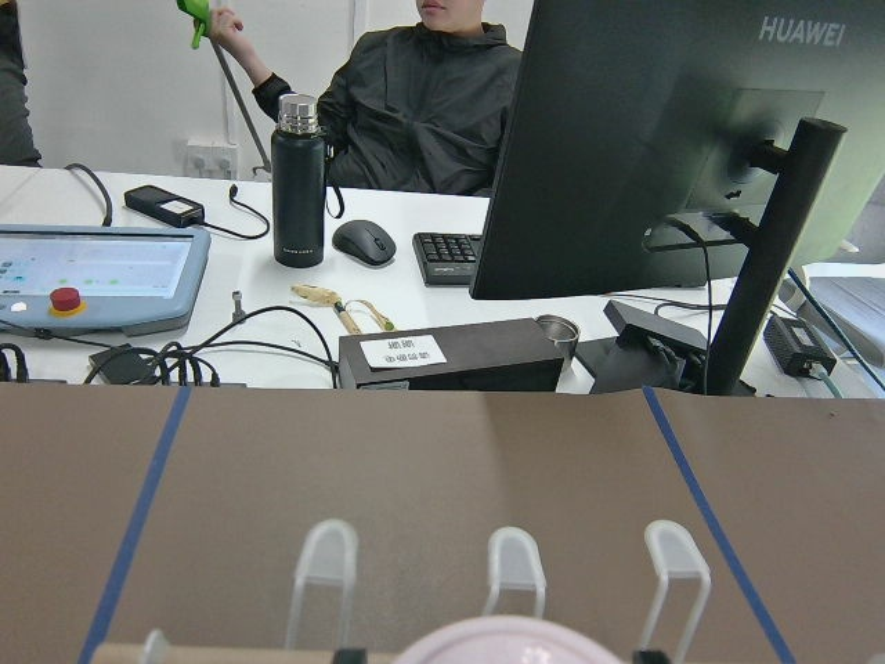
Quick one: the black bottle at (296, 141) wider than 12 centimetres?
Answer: No
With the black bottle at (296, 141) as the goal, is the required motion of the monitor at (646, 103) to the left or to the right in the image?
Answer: Left
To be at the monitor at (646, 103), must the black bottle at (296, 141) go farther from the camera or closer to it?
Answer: Closer
